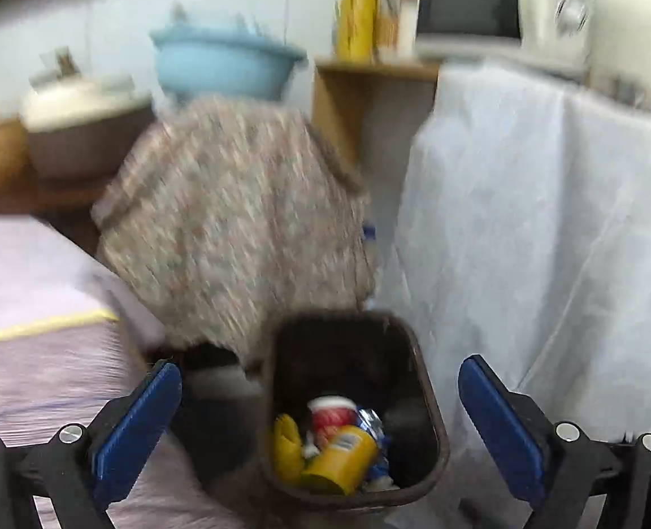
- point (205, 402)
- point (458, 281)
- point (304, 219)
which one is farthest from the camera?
point (205, 402)

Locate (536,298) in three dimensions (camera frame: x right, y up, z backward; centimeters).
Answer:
(23.1, -3.7, -32.9)

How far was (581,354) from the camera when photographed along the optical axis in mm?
243

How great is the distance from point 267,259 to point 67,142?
445mm

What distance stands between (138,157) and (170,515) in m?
0.560

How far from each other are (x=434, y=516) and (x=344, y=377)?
353 mm

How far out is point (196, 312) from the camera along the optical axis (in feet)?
2.355

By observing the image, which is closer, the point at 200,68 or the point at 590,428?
the point at 590,428

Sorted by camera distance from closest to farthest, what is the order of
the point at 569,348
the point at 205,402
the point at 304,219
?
the point at 569,348 < the point at 304,219 < the point at 205,402

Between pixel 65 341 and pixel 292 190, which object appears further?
pixel 292 190

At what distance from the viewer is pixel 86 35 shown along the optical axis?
0.660m

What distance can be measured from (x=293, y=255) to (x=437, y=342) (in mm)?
379

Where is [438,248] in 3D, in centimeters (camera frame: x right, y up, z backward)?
(14.7, 2.1, -43.4)

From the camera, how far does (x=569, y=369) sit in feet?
0.851

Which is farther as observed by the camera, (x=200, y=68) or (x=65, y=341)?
(x=200, y=68)

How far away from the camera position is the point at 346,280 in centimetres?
79.5

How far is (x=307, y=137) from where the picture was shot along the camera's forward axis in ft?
2.071

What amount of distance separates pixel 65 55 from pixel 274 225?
0.784 m

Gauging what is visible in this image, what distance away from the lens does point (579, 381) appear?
23.8cm

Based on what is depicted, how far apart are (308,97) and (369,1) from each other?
38.5 cm

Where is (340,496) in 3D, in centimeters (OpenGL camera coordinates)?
(1.6, -22.9, -28.6)

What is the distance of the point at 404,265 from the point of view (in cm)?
52.5

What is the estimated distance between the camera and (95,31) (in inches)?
26.16
